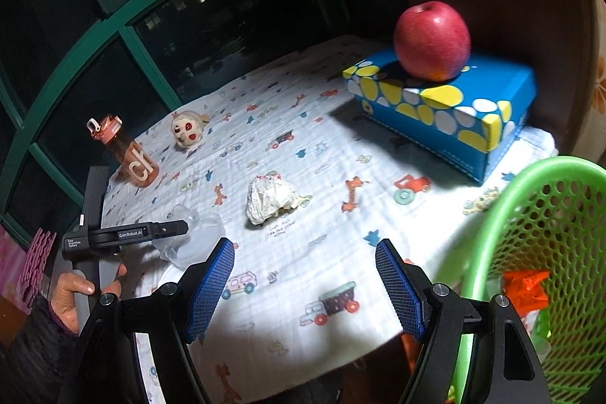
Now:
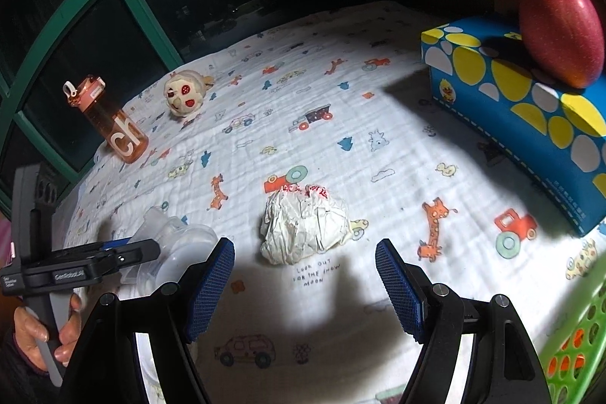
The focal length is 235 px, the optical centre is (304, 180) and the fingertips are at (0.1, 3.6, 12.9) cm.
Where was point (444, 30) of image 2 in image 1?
[358, 66]
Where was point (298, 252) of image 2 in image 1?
[266, 209]
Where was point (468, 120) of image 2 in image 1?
[383, 124]
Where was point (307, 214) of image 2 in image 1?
[269, 187]
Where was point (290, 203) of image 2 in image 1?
[260, 183]
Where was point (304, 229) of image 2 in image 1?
[268, 195]
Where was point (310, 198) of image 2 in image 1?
[272, 179]
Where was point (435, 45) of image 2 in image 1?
[351, 79]
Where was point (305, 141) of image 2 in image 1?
[275, 156]
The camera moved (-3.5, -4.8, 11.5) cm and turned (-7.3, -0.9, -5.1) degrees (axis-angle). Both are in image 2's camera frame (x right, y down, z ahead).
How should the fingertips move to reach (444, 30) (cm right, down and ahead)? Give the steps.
Match in image 1: (358, 66)
Lens distortion: too large to triangulate
Estimated depth ≈ 15.6 cm
Right of the camera ≈ 13.0 cm
Down from the camera ≈ -14.0 cm
Offset = (right, down, depth) - fingertips = (13.0, -14.0, 15.6) - (0.1, 3.6, 12.9) = (12.9, -17.6, 2.7) cm
Between the fingers? no
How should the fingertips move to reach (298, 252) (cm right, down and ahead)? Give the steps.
Match in image 1: (266, 209)
Lens distortion: small
Without the rotation = (266, 209) rotated by (7.3, 0.9, 5.1) degrees = (269, 176)
Disparity in y = 176 - 252 = -76 px
Pixels from centre = 176 - 180 = -4 px
Depth = (focal length × move down - pixels from centre × move ahead) / disparity = (235 × (-4.8) - (-4) × 11.5) / (-76) = (-1128 - (-46)) / (-76) = -1082 / (-76) = 14.2 cm
Right of the camera ≈ -0.4 cm
Down from the camera ≈ 4.5 cm
Offset = (right, down, depth) - fingertips = (-0.4, 4.5, 14.2) - (0.1, 3.6, 12.9) = (-0.5, 0.9, 1.3) cm
Between the fingers? maybe
